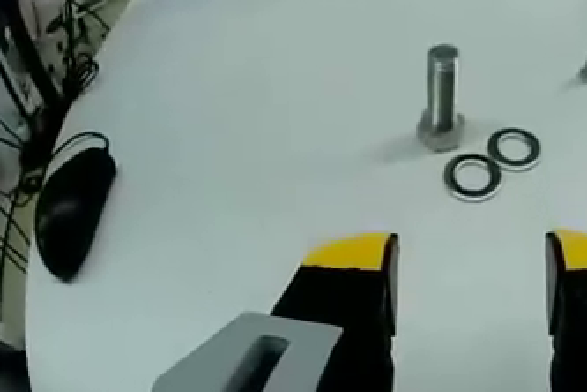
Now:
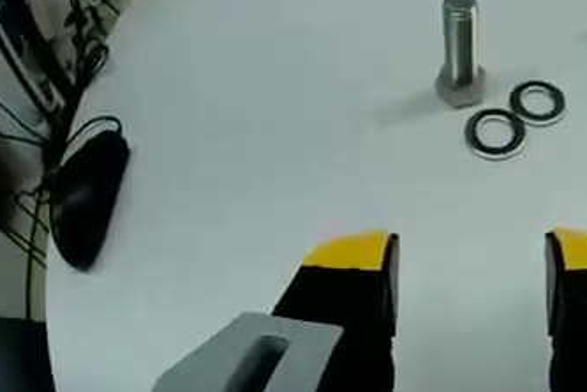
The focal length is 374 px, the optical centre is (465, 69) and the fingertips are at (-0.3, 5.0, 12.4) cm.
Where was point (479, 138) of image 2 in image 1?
[457, 181]
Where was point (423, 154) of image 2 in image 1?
[404, 194]
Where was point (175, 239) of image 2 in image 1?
[159, 255]
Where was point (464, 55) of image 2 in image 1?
[445, 103]
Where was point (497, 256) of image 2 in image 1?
[477, 290]
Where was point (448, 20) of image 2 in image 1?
[431, 69]
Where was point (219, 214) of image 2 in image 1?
[203, 236]
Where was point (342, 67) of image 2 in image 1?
[327, 107]
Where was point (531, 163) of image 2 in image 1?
[507, 205]
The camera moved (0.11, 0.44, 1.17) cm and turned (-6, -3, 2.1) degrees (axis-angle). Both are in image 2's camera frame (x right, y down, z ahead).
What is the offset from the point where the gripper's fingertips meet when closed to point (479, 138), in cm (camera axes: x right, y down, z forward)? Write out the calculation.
In image 1: (457, 181)
Lens distortion: small
Corrected for the turn = (457, 181) rotated by (6, 3, -2.1) degrees = (480, 139)
Parallax in x = 480 − 479 = 1 px, too small to triangulate
Depth ≈ 21.6 cm
Right of the camera = (x − centre x) × depth ÷ focal length = (479 − 465) × 21.6 ÷ 374 = 0.8 cm
Down from the camera = (y − centre y) × depth ÷ focal length = (138 − 69) × 21.6 ÷ 374 = 4.0 cm
From the fingertips = (right, down, depth) − fingertips = (0.8, 4.0, 21.6) − (-0.3, 5.0, 12.4) = (1.1, -1.0, 9.2) cm
Between the fingers? no
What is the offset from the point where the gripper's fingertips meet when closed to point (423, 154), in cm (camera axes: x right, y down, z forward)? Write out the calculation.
In image 1: (404, 194)
Lens distortion: small
Corrected for the turn = (404, 194) rotated by (6, 3, -2.1) degrees = (429, 153)
Parallax in x = 429 − 423 = 6 px, too small to triangulate
Depth ≈ 20.8 cm
Right of the camera = (x − centre x) × depth ÷ focal length = (423 − 465) × 20.8 ÷ 374 = -2.3 cm
Down from the camera = (y − centre y) × depth ÷ focal length = (154 − 69) × 20.8 ÷ 374 = 4.7 cm
From the fingertips = (right, down, depth) − fingertips = (-2.3, 4.7, 20.8) − (-0.3, 5.0, 12.4) = (-2.0, -0.3, 8.4) cm
Between the fingers? no
